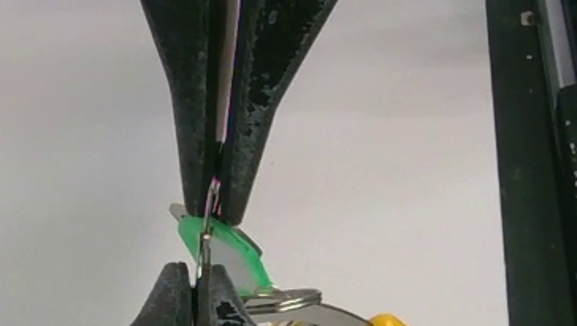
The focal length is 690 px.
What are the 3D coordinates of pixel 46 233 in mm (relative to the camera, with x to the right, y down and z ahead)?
(-163, 47, 443)

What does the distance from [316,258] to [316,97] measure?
137 mm

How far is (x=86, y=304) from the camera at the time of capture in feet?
1.316

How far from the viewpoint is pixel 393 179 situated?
432mm

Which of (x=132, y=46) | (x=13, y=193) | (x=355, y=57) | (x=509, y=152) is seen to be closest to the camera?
(x=509, y=152)

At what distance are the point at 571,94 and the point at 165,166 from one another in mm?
263

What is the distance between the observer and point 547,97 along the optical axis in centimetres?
47.0

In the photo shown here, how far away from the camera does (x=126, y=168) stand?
1.554 feet

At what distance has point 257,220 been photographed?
425 millimetres

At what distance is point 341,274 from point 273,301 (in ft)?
0.760

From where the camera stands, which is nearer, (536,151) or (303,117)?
(536,151)

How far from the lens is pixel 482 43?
502 mm

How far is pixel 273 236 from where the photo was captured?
1.364 feet

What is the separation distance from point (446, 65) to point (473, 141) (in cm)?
7.3

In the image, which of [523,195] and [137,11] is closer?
[523,195]

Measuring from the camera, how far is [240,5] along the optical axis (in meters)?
0.117

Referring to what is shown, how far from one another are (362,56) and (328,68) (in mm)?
26

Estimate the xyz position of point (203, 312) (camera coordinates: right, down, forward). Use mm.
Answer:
(-14, 25, 112)

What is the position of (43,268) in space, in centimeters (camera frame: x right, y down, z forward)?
(-15.9, 6.8, 42.5)

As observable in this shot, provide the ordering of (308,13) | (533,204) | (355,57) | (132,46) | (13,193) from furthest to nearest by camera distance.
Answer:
(132,46) > (355,57) > (13,193) > (533,204) > (308,13)

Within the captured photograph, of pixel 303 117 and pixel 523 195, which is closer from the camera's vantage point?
pixel 523 195

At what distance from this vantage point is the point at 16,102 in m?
0.543

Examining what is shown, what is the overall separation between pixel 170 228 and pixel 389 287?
142 millimetres
